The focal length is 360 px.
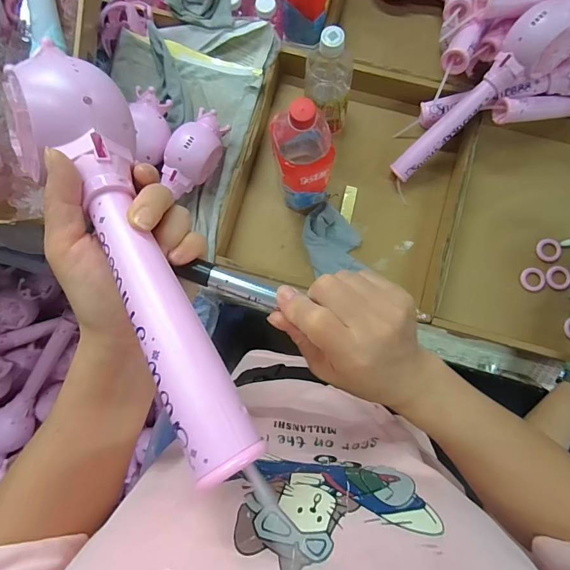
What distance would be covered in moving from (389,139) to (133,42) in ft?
1.44

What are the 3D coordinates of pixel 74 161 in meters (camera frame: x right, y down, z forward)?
(-0.126, -0.074, 0.216)

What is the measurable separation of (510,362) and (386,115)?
45.7 cm

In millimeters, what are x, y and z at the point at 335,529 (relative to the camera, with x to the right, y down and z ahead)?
(28, 132, 200)

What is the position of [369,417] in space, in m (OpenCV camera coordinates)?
(0.079, 0.123, 0.341)

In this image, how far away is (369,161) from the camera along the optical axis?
61.3 cm

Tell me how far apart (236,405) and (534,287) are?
58.4 cm

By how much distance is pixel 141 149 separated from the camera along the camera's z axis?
1.713 feet

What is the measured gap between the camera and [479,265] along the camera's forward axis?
602 millimetres

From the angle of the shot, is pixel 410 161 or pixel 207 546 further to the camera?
pixel 410 161

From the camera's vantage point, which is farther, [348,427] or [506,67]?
[506,67]

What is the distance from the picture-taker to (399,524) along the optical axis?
0.20 m

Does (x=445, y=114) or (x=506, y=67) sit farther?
(x=445, y=114)

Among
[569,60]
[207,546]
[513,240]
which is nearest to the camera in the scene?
[207,546]

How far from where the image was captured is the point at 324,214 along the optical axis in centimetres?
57.4

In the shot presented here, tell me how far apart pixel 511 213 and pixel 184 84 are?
22.93 inches

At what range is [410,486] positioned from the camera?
22.6cm

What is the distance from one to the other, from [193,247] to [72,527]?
21.2cm

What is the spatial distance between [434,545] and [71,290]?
24.1 cm

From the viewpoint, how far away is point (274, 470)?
25.3 cm

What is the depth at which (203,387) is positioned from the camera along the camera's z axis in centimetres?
17.6

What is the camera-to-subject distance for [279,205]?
608 millimetres

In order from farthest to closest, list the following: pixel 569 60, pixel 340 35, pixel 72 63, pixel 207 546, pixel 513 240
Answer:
pixel 513 240 → pixel 569 60 → pixel 340 35 → pixel 72 63 → pixel 207 546
